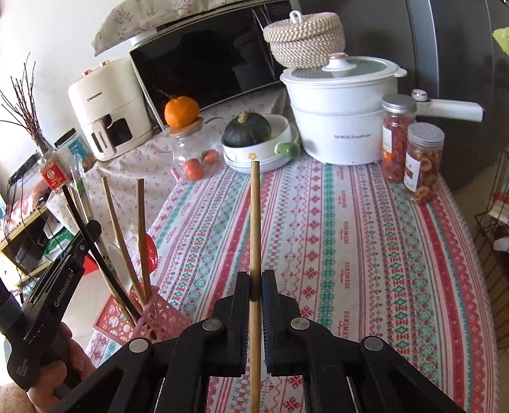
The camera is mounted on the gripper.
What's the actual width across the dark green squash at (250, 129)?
about 9.8 cm
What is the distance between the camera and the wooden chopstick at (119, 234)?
about 19.0 cm
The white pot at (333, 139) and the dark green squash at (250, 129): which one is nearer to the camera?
the white pot
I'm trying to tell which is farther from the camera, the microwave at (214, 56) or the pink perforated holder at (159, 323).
the microwave
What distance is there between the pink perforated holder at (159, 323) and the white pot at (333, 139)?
about 39.5 cm
